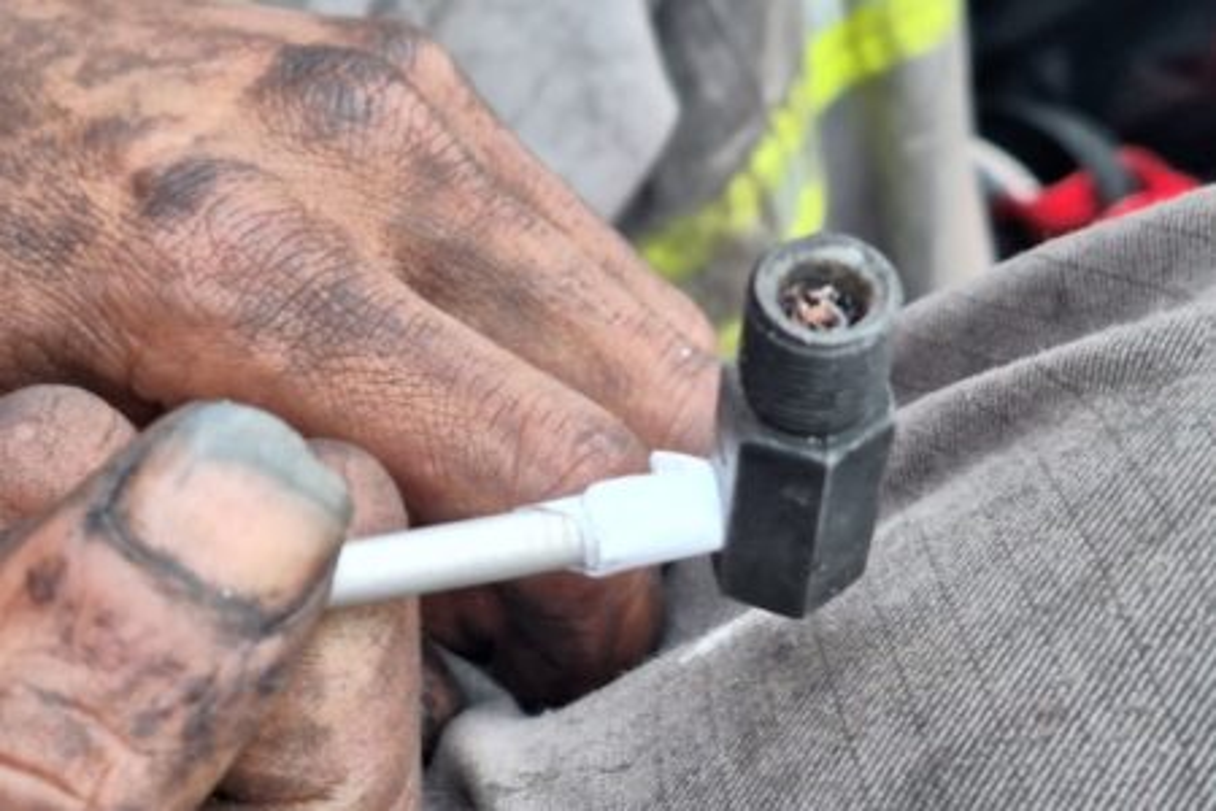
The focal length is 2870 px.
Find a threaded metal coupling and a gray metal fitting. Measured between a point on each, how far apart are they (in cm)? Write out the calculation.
Threaded metal coupling: pixel (820, 336), depth ≈ 28.2 cm
Gray metal fitting: pixel (806, 423), depth ≈ 29.2 cm
Difference across the image ≈ 0.9 cm
Depth difference = 29.2 - 28.2 = 1.0 cm
Total distance = √(difference across the image² + depth difference²) = √(0.9² + 1.0²) = 1.3 cm
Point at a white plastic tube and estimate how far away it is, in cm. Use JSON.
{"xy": [547, 536], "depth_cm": 30.7}
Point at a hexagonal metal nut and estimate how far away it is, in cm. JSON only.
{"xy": [795, 506], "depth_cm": 30.0}
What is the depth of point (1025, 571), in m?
0.319
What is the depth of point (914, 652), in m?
0.319
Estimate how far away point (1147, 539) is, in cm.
31.2
